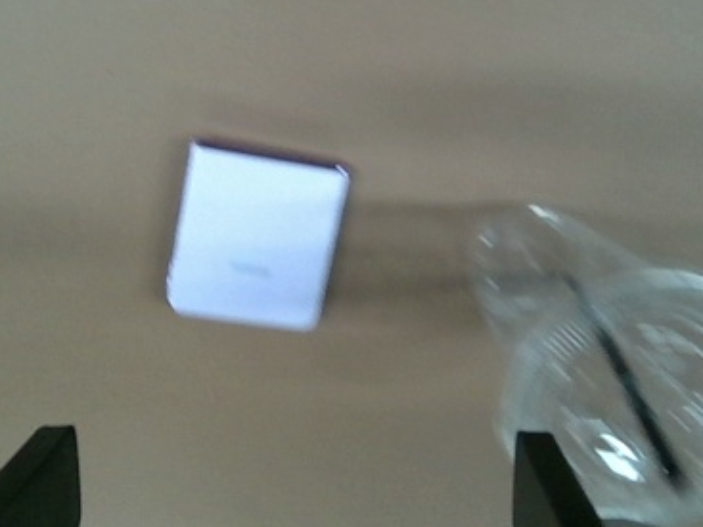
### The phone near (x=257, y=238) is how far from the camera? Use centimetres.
36.9

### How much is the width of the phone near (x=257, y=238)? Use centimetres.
7.9

